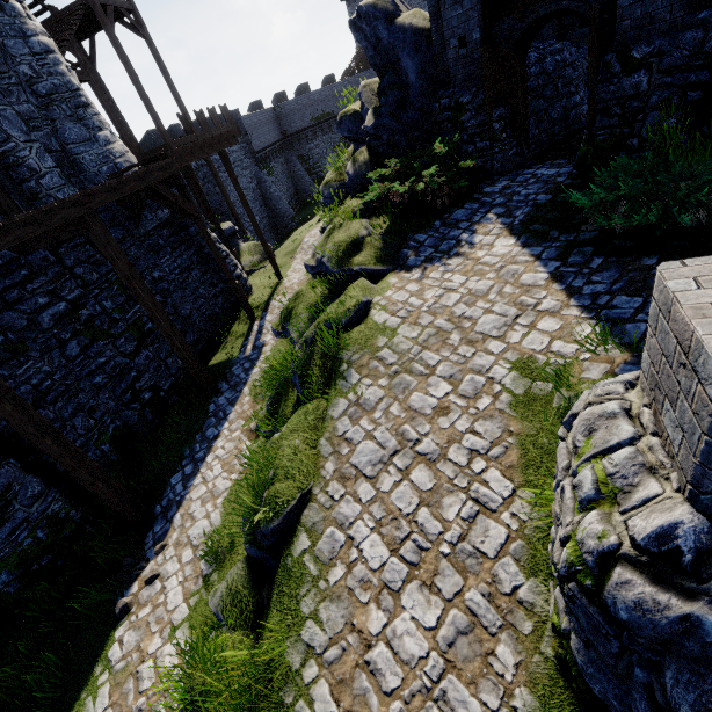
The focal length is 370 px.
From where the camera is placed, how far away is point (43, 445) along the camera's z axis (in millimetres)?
6569

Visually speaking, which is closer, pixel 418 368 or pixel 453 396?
pixel 453 396

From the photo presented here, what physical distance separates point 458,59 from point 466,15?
32.1 inches

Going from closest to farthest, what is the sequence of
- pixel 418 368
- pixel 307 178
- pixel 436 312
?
pixel 418 368
pixel 436 312
pixel 307 178

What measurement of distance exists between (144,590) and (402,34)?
1423cm

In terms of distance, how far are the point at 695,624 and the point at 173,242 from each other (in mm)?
15442

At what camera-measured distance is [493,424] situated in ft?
15.6

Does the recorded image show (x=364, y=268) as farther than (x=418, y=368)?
Yes

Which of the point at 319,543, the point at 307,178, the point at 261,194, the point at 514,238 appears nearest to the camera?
the point at 319,543

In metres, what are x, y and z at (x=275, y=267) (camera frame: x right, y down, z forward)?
(-3.62, -3.99, 16.74)

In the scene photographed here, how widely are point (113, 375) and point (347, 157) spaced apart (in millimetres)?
10471

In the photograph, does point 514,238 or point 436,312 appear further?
point 514,238

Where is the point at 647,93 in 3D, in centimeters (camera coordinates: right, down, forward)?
(518, -466, 663)

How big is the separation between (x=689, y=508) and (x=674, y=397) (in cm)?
56

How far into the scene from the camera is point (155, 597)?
6284mm

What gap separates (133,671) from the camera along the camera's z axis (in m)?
5.44

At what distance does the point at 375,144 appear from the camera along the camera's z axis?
10502 mm

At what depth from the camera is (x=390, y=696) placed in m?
3.39

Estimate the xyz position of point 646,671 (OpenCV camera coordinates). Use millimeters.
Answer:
(1593, 1732, 2026)

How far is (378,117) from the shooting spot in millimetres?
10114

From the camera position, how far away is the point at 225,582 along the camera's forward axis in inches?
192

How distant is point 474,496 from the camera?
427 cm

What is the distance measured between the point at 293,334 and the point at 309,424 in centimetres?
354
